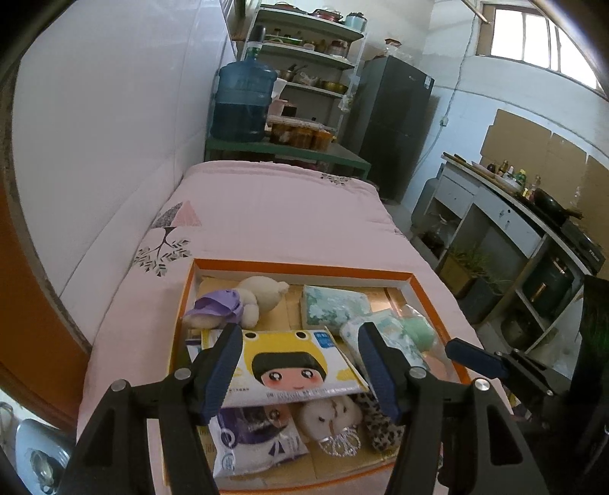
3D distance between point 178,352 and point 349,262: 28.0 cm
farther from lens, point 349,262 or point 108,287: point 349,262
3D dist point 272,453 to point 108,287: 25.7 cm
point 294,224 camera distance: 42.0 cm
